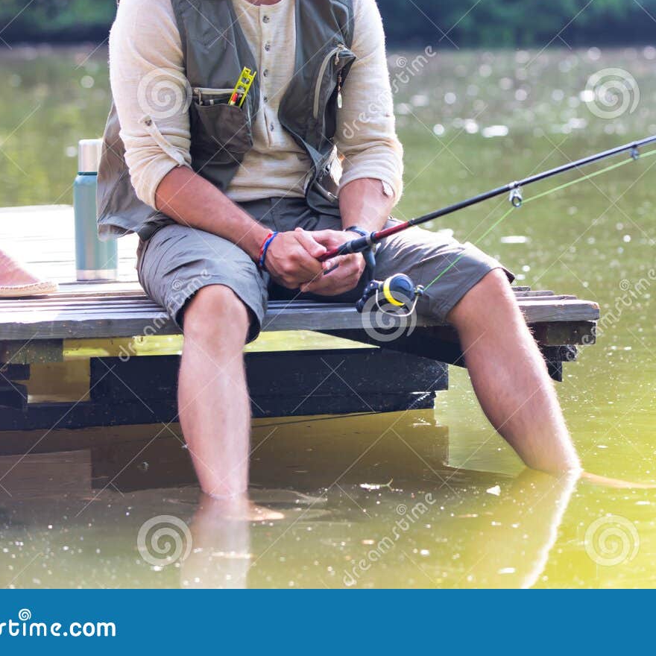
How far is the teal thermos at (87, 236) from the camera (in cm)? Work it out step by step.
Opposite edges: (91, 138), (98, 281)
Real size across the view: about 37.0 cm
Size in the image = sqrt((98 - 91)^2 + (281 - 138)^2) = 143 px
Focal length: about 3580 px
Depth = focal length * real size / size in the image = 3580 * 37.0 / 143 = 926.3 cm
